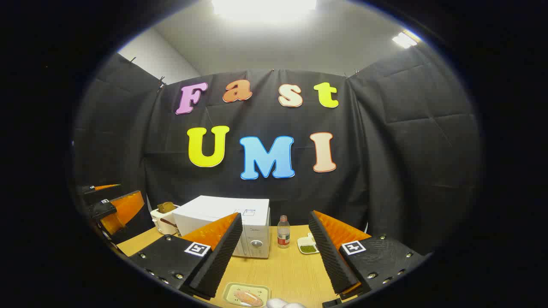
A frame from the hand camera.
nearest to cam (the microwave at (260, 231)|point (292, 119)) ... microwave at (260, 231)
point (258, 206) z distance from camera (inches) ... 26.5
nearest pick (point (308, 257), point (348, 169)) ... point (308, 257)
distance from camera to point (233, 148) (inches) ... 39.2
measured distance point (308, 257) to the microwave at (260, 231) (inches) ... 13.5
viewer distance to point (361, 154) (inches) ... 39.0
